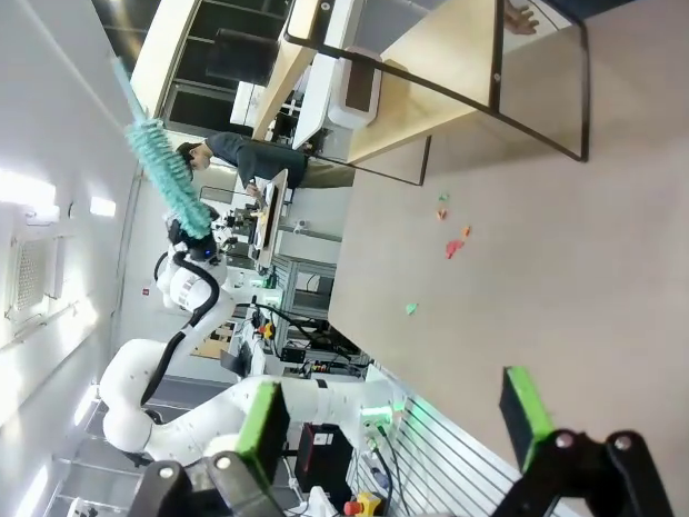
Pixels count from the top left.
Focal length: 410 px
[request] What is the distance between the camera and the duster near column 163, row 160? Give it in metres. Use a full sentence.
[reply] From the lens, the duster near column 163, row 160 is about 0.708 metres away.
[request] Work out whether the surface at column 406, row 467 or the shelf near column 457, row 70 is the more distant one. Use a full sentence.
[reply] Of the surface at column 406, row 467 and the shelf near column 457, row 70, the one sitting further away is the surface at column 406, row 467.
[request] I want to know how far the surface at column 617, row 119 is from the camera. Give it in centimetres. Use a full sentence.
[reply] The surface at column 617, row 119 has a depth from the camera of 36.2 centimetres.
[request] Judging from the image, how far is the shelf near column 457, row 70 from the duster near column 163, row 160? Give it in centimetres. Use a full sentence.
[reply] The straight-line distance between the shelf near column 457, row 70 and the duster near column 163, row 160 is 55.8 centimetres.
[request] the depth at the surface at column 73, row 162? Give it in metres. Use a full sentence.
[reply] The depth of the surface at column 73, row 162 is 3.002 metres.
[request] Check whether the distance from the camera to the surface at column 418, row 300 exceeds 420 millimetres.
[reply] yes
